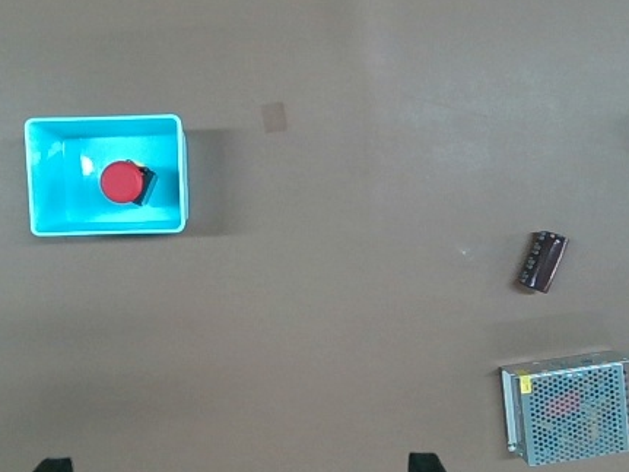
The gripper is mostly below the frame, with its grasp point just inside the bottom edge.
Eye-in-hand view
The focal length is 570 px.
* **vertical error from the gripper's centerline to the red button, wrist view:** 10.0 cm up
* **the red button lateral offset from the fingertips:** 13.4 cm left
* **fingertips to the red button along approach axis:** 35.9 cm
